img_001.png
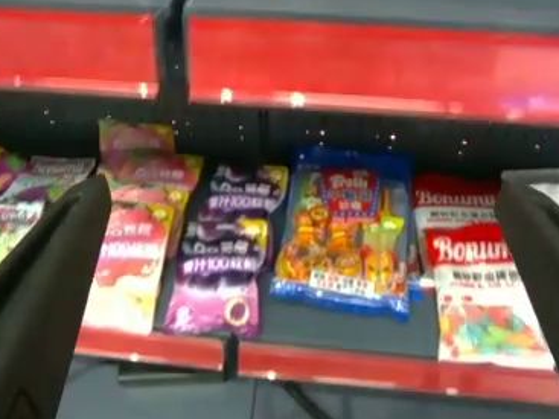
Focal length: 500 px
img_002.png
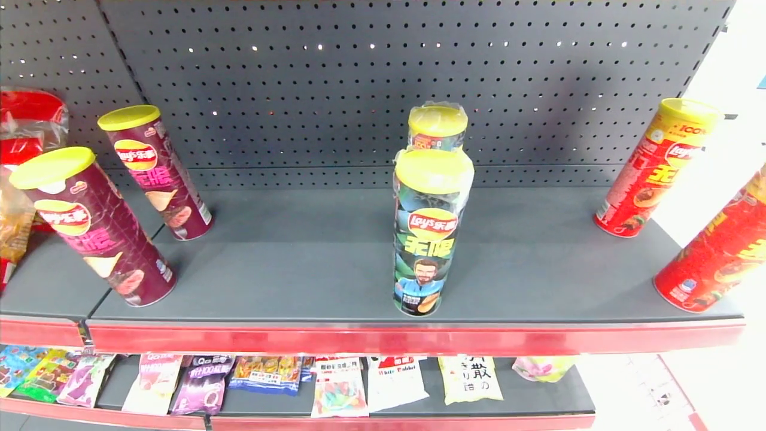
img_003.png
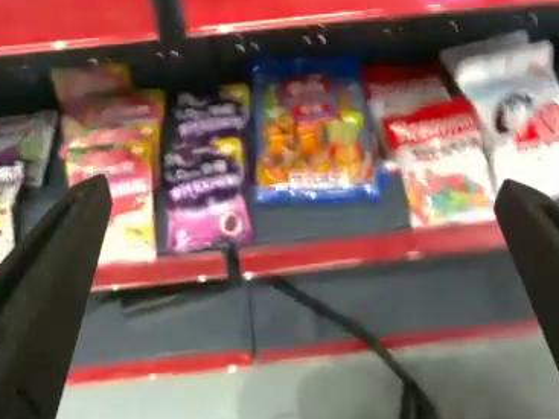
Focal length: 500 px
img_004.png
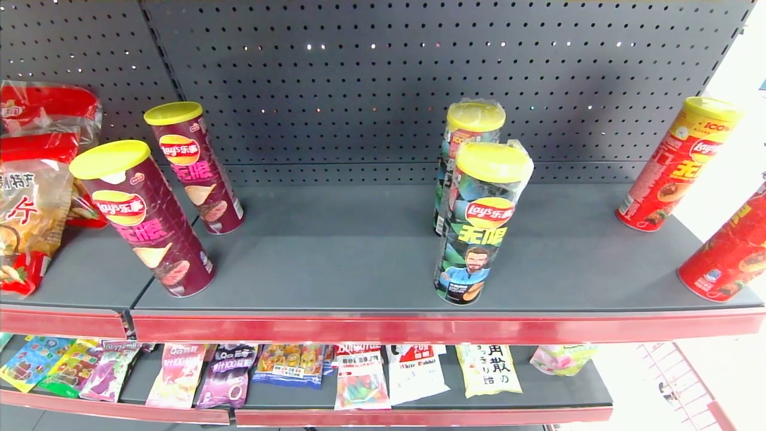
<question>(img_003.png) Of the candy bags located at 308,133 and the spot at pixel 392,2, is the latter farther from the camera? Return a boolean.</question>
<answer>False</answer>
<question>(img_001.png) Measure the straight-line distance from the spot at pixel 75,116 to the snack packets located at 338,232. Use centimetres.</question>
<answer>~42.3 centimetres.</answer>
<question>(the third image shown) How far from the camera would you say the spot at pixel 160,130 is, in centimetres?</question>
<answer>~68.5 centimetres.</answer>
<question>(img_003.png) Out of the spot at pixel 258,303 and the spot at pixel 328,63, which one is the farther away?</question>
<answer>The spot at pixel 258,303.</answer>
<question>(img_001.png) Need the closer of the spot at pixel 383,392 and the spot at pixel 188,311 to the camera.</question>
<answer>The spot at pixel 188,311.</answer>
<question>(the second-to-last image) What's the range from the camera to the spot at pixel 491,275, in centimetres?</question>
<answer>~101.5 centimetres.</answer>
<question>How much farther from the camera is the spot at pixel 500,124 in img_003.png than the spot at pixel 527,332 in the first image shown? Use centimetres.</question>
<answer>10.6 centimetres.</answer>
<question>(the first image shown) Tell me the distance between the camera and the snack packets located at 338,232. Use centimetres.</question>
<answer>~60.0 centimetres.</answer>
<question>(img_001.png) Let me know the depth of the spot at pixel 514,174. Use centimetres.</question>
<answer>~67.7 centimetres.</answer>
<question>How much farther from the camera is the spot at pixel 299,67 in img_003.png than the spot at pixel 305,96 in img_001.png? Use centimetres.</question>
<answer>45.7 centimetres.</answer>
